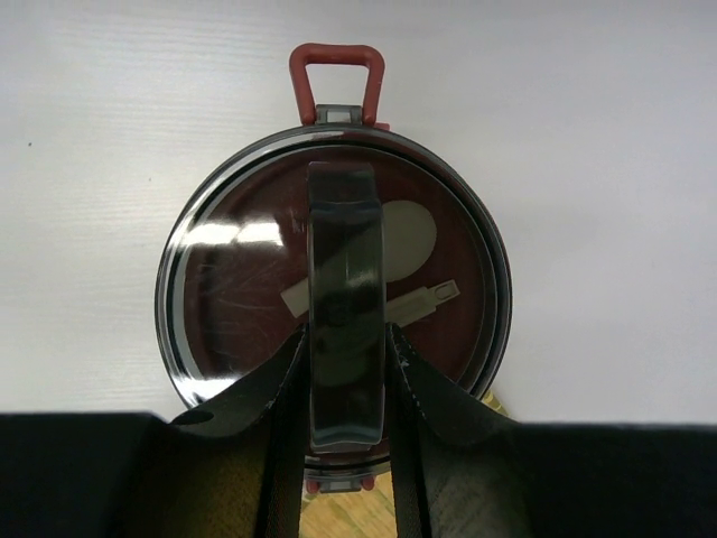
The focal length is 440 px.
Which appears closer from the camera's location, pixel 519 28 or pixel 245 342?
pixel 245 342

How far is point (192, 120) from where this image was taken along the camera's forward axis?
327 mm

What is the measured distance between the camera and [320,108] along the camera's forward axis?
171 millimetres

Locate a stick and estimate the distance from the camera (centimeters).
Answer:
(426, 300), 19.9 centimeters

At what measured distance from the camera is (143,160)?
325 mm

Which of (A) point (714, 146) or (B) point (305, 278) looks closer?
(B) point (305, 278)

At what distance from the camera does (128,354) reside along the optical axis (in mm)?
340

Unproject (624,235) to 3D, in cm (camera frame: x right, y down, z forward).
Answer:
(24.0, -3.3, 39.1)

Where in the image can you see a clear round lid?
[225,281]

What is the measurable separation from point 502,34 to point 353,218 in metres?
0.307

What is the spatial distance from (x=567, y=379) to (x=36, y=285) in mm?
448

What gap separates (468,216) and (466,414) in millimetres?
116

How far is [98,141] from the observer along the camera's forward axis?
319mm

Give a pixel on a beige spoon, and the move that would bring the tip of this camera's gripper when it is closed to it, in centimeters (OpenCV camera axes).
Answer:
[409,234], offset (2.6, -3.7, 4.5)

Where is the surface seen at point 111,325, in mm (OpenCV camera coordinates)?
(-190, 41, 335)

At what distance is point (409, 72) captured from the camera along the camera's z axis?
13.65 inches

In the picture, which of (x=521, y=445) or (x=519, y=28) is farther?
(x=519, y=28)

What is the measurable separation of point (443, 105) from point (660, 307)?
0.906 feet

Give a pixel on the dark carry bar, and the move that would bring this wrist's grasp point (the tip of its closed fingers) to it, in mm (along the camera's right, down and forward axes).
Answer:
[345,248], offset (0, -28, -16)

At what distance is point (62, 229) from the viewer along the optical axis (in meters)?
0.323

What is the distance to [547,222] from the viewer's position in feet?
1.244
